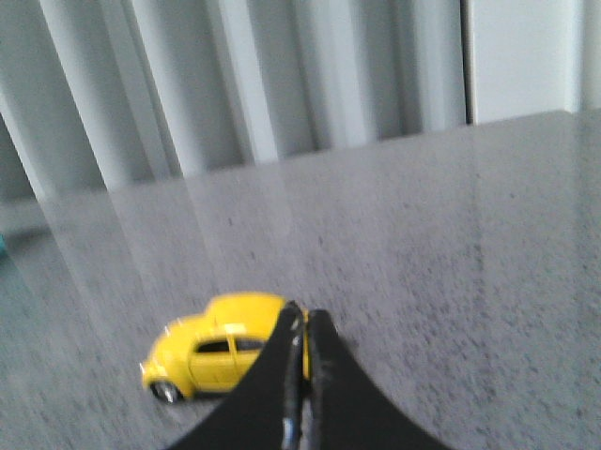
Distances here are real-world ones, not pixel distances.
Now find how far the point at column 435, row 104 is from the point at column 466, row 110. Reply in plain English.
Somewhere around 4.4 cm.

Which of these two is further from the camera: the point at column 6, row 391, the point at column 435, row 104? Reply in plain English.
The point at column 435, row 104 is farther.

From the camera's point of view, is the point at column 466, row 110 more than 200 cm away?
No.

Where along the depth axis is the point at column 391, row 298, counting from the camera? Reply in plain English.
29.8 cm, roughly.

